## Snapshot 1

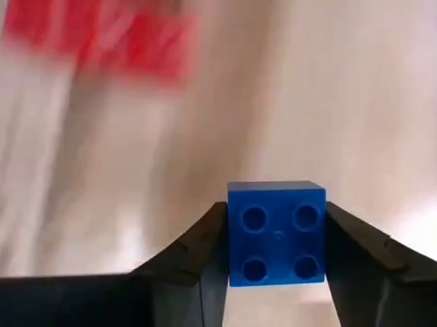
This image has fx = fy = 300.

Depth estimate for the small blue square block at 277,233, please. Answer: 8.9cm
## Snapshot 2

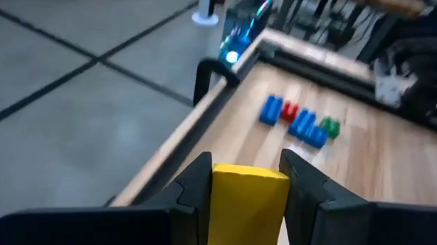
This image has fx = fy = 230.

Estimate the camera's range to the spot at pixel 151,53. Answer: 199.5cm
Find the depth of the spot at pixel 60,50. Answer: 186.1cm
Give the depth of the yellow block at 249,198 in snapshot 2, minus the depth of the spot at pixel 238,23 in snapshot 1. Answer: -7.8cm
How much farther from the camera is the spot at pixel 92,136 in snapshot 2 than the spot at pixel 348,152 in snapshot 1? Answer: 118.8cm
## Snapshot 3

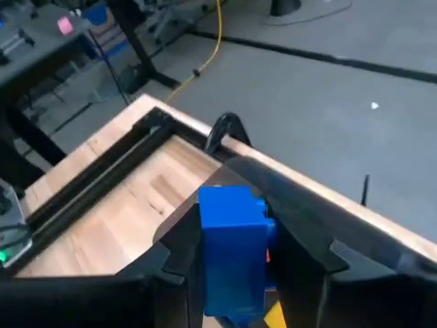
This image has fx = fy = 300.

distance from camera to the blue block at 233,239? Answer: 8.5cm
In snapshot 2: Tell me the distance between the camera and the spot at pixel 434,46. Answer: 44.9cm
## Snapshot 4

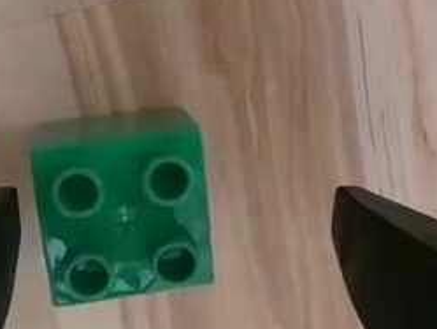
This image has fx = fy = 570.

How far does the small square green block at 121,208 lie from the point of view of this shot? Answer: 11.0cm
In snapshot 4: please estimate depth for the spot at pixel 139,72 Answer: 12.2cm
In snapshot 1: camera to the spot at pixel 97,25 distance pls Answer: 15.5cm
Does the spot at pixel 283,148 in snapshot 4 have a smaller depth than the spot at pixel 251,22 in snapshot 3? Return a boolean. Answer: true
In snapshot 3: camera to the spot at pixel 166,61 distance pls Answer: 292.0cm
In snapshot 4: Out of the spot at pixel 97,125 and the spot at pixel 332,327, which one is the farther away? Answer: the spot at pixel 332,327
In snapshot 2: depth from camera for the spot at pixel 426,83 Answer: 45.0cm
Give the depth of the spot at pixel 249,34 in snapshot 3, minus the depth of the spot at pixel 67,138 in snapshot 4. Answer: 254.8cm
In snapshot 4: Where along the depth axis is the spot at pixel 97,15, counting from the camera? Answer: 11.6cm
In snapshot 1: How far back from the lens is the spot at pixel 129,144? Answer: 15.7cm
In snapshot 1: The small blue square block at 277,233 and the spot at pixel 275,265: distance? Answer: 1.0cm
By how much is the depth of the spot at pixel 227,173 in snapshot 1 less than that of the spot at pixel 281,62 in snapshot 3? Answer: 200.8cm
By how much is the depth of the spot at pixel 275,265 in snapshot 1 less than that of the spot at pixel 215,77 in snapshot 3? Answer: 227.5cm
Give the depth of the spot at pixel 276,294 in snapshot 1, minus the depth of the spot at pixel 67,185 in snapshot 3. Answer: -35.2cm
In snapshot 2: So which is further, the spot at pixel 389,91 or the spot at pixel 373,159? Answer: the spot at pixel 389,91
